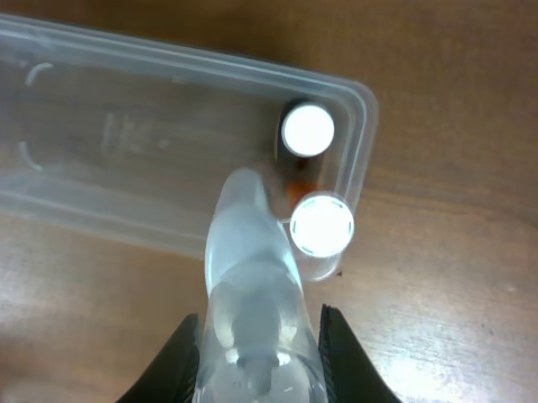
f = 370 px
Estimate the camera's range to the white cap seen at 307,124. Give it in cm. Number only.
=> 21.5
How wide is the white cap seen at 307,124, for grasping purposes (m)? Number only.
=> 0.030
